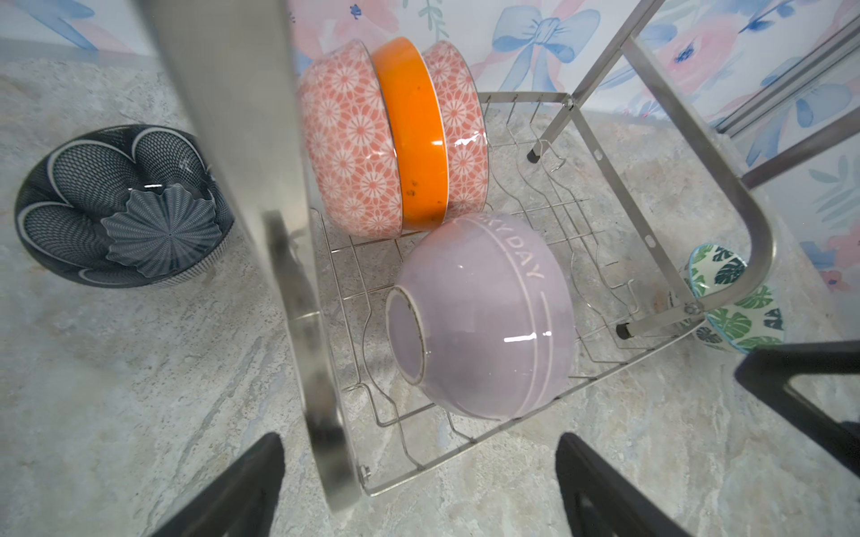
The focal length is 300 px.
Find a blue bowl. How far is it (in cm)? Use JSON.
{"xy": [120, 205], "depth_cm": 22.3}
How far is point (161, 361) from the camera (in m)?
0.21
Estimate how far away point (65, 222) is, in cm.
19.5
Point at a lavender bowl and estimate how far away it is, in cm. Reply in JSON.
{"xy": [483, 315], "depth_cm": 13.4}
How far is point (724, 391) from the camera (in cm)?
34.5
